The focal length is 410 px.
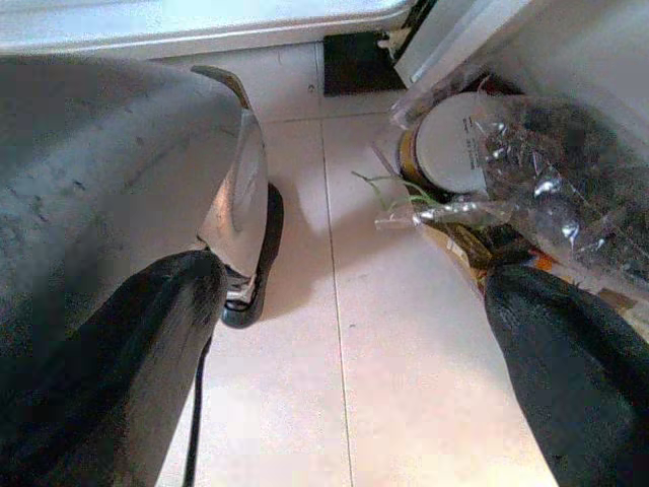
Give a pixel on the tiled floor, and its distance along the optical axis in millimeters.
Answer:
(335, 305), 566 millimeters

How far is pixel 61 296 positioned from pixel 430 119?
0.980 ft

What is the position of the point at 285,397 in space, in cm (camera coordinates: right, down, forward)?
(-5.5, 21.7, 56.1)

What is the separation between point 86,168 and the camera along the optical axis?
0.088m

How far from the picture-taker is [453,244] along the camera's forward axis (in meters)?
0.305

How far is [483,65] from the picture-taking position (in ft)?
1.079

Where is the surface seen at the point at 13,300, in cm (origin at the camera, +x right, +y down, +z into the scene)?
(-5.3, 1.1, 7.0)

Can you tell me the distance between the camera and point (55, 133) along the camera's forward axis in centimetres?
8.6

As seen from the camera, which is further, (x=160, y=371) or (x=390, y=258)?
(x=390, y=258)

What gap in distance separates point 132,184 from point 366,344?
19.66 inches

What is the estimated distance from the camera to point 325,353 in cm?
56.3

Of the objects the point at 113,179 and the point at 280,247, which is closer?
the point at 113,179

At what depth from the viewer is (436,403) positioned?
1.828ft

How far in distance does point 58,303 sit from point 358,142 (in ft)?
1.695

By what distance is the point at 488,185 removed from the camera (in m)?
0.287

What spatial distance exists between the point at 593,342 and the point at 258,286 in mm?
494

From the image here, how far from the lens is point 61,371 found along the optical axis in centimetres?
5.9
